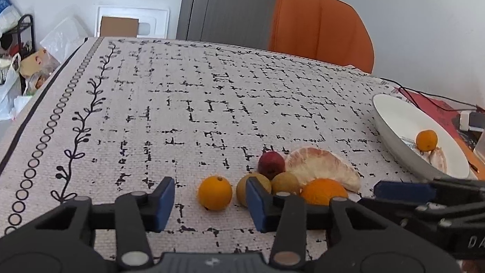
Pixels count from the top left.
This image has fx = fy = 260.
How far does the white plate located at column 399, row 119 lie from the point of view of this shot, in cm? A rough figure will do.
about 36 centimeters
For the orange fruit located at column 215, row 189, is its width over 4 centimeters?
nope
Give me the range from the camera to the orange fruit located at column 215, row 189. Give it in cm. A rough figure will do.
about 18 centimeters
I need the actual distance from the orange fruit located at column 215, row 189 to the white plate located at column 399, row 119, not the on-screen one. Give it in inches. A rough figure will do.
about 15 inches
